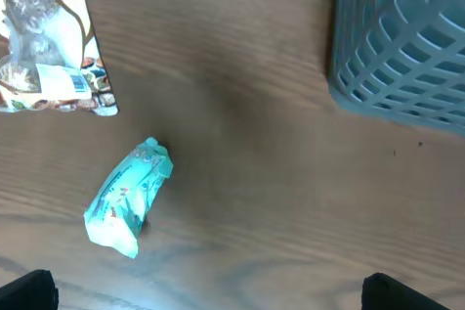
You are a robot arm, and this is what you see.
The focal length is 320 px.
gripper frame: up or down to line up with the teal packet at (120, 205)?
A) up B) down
B
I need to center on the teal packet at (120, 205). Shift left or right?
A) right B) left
B
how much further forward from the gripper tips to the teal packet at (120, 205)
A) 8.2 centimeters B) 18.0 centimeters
B
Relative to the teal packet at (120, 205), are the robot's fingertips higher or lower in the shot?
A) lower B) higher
A
